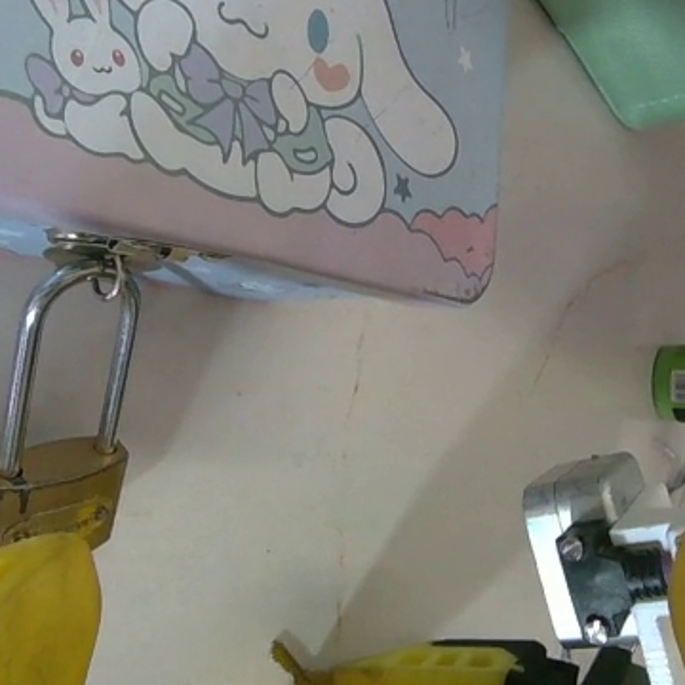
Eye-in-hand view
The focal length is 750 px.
### To tow the brass padlock @ [48, 493] toward the nearer side edge of the picture, do you pull it right?
no

### Which side edge, right or left, would the brass padlock @ [48, 493] leave the frame through if it took the shortest horizontal path out?
left

